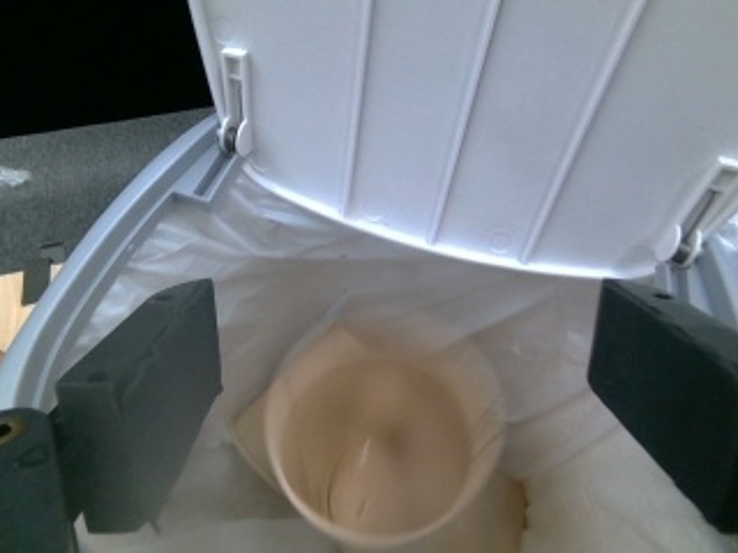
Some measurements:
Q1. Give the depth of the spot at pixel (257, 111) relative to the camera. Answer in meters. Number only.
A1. 0.163

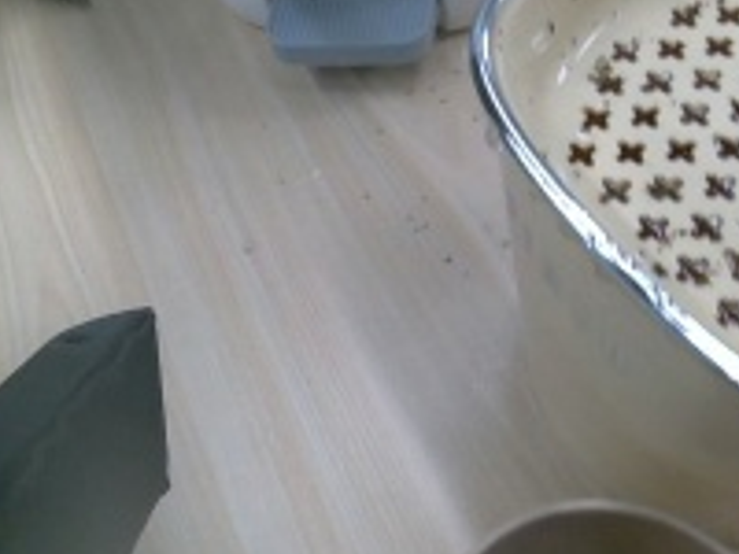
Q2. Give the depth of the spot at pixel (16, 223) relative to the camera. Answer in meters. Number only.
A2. 0.337

